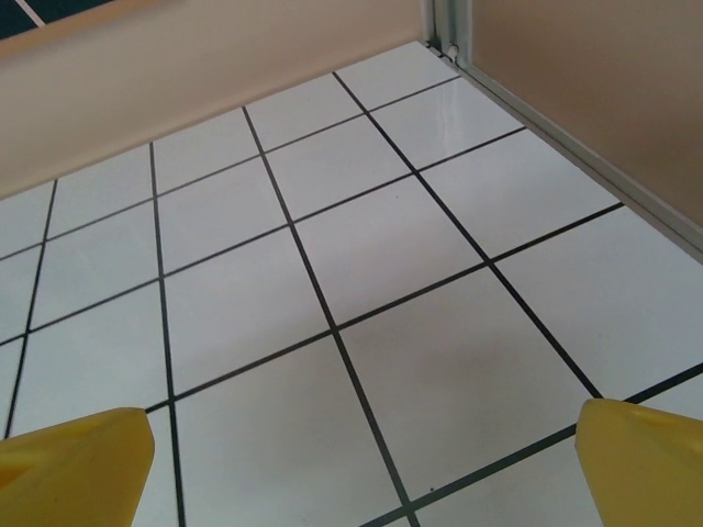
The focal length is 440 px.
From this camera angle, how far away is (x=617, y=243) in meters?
0.249

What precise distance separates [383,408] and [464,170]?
0.604ft

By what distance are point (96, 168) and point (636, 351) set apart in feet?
1.539

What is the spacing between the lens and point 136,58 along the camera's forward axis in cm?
42.1

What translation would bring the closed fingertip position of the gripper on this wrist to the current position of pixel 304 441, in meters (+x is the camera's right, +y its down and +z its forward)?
(-0.025, 0.051, 0.120)

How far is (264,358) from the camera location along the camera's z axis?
249 mm

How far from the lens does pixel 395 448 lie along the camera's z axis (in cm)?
20.3

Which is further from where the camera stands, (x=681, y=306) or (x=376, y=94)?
(x=376, y=94)

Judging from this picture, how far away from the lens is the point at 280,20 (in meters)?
0.442

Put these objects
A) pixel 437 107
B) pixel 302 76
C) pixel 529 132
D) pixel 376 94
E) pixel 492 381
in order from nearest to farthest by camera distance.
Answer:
pixel 492 381 → pixel 529 132 → pixel 437 107 → pixel 376 94 → pixel 302 76

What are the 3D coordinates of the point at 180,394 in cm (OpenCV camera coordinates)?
(-9.7, 7.2, 24.5)

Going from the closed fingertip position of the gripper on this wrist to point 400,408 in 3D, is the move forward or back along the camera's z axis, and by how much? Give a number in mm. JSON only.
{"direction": "forward", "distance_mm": 121}

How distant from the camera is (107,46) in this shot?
1.332 feet

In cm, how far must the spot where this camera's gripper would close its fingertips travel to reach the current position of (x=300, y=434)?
13.5

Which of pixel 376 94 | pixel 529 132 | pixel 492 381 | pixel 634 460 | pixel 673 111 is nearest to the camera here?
pixel 634 460

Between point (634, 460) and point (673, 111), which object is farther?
point (673, 111)

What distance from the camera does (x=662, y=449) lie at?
67 mm

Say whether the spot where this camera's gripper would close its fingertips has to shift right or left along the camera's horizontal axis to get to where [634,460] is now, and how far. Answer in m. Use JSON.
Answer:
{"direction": "right", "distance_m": 0.047}

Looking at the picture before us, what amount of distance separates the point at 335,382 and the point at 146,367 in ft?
0.394

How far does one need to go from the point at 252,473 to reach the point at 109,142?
1.338 feet

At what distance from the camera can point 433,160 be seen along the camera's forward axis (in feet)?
1.079

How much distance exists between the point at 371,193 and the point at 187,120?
0.896ft

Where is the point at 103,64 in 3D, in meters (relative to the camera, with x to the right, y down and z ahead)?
(-0.239, -0.197, 0.414)

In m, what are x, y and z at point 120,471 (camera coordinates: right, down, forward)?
(-0.045, 0.039, 0.083)

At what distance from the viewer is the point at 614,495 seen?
0.263 feet

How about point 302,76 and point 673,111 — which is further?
point 302,76

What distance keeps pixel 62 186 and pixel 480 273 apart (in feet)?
1.319
